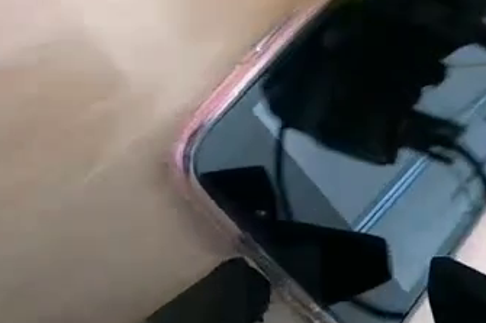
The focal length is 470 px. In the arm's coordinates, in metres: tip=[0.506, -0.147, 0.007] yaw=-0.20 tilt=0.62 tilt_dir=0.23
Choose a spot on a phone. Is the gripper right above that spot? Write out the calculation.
Phone: at (388, 162)
Where the gripper would land: (339, 273)
Gap right in the image ≈ 0.013 m
Gap up in the image ≈ 0.025 m
Image right, in the arm's axes = (cos(yaw), sin(yaw)) = (cos(-0.20), sin(-0.20)) = (0.980, -0.199)
Image up, in the arm's axes = (-sin(yaw), cos(yaw)) = (0.199, 0.980)
Move = gap right × image right + gap up × image up = 0.013 × (0.980, -0.199) + 0.025 × (0.199, 0.980) = (0.018, 0.022) m
Goal = tip + move = (0.506, -0.147) + (0.018, 0.022) = (0.524, -0.125) m
Length of the move = √(0.018² + 0.022²) = 0.028 m
Lined up (within 0.02 m)? 0.028 ≥ 0.02, so no
